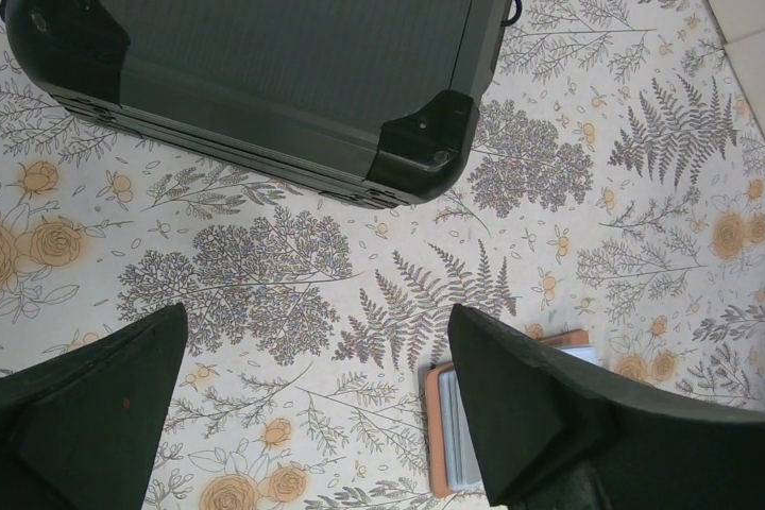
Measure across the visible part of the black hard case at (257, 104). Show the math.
Physical span ≈ 20.0 cm
Opposite edges: (63, 104), (477, 104)
Apparent span = 477 − 63 = 414 px
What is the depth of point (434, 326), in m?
0.346
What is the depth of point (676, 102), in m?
0.403
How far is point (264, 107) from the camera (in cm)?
19.6
